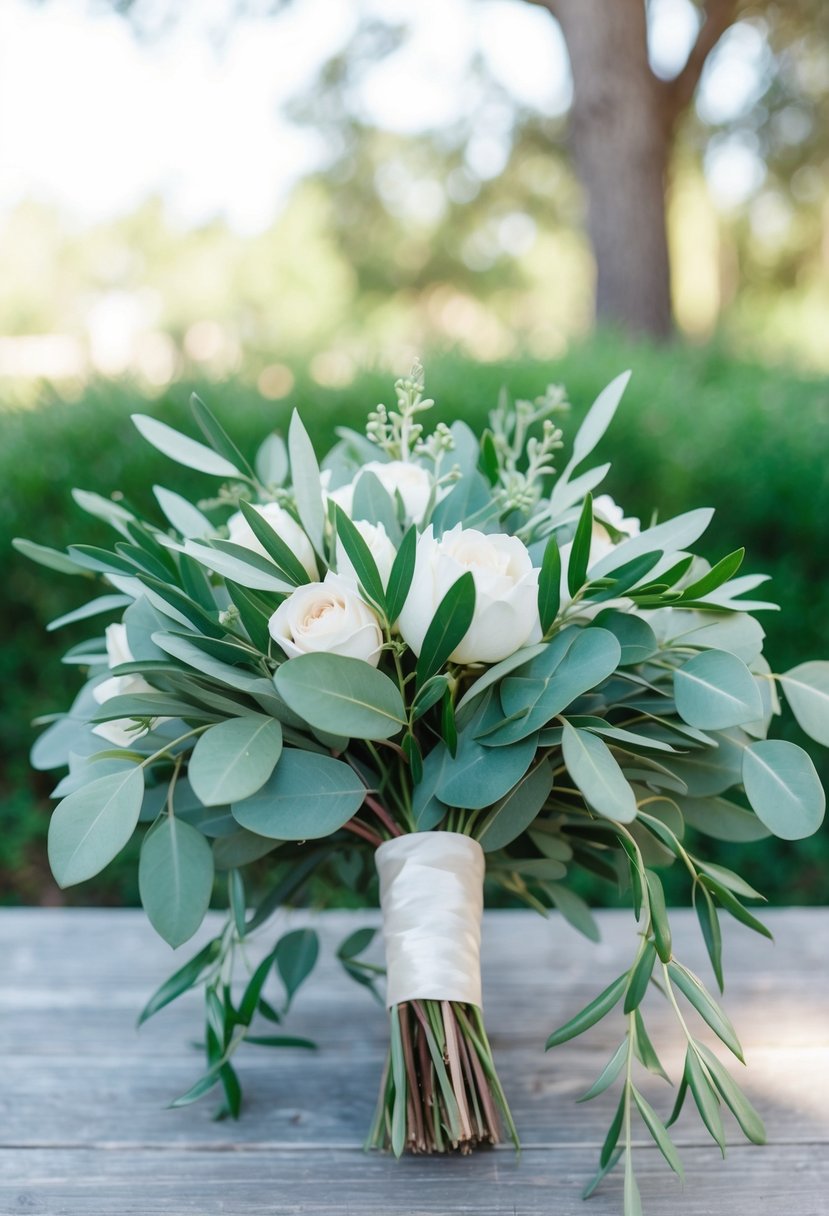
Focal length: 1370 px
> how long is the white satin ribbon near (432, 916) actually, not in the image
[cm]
9.8
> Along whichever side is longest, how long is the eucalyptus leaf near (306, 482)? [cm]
8.6
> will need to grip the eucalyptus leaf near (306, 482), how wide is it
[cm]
1.6
